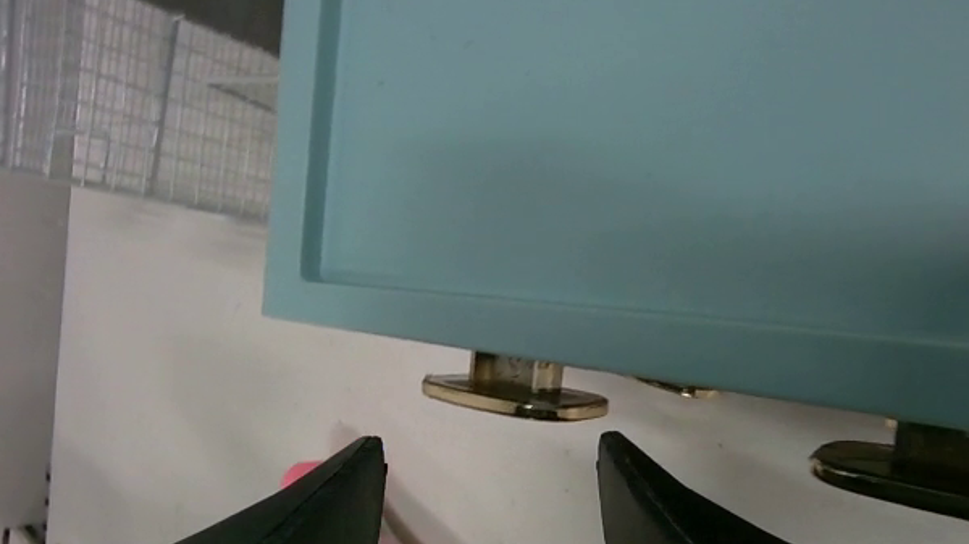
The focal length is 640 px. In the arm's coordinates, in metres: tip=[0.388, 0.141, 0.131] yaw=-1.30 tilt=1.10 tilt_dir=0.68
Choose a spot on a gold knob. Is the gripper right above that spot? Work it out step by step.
Gold knob: at (504, 384)
Spot straight below the gripper: (680, 435)
Error right in the picture: about 0.017 m (as if seen from straight overhead; perspective puts the point's pixel left of the landing spot)
Error up in the picture: about 0.014 m
Picture right, in the arm's axes = (cos(yaw), sin(yaw)) = (cos(-1.30), sin(-1.30)) = (0.267, -0.964)
Picture up, in the arm's axes = (-sin(yaw), cos(yaw)) = (0.964, 0.267)
Move = error right * picture right + error up * picture up = 0.017 * (0.267, -0.964) + 0.014 * (0.964, 0.267) = (0.018, -0.013) m
New position = tip + move = (0.388, 0.141) + (0.018, -0.013) = (0.406, 0.128) m
Length of the move = sqrt(0.018^2 + (-0.013)^2) = 0.022 m
Lined up (within 0.02 m)? 0.022 >= 0.02, so no
